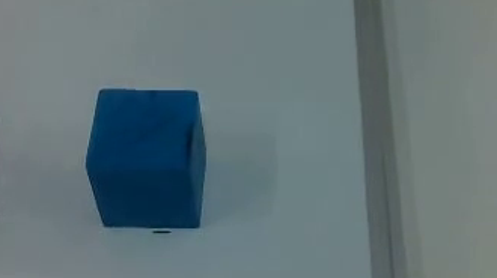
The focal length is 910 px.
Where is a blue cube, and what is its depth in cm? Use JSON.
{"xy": [148, 148], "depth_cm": 41.6}
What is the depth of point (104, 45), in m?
0.54
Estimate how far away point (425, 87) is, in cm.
51.0
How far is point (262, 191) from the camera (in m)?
0.46
